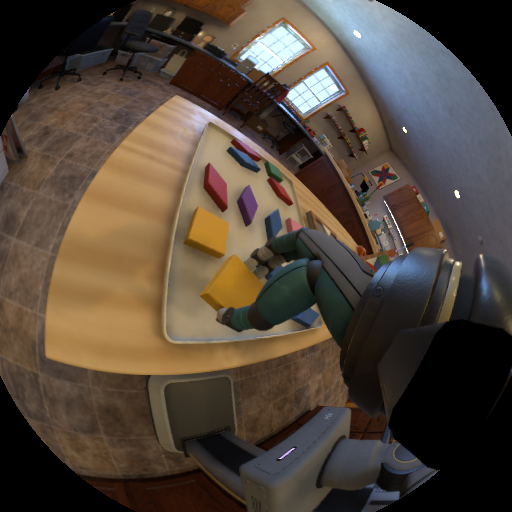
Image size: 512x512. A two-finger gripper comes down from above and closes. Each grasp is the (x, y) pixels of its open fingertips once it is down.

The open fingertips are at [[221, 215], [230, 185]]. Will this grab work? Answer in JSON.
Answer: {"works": false, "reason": "slips"}

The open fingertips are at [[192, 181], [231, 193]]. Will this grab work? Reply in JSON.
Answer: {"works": true}

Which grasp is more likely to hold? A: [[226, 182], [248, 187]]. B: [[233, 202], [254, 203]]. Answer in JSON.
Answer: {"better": "B", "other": "slips"}

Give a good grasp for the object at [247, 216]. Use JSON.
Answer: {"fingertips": [[239, 183], [255, 222]]}

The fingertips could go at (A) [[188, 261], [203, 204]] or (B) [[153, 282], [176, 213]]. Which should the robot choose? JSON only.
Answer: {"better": "A", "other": "misses"}

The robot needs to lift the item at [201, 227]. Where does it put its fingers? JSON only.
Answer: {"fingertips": [[181, 222], [228, 245]]}

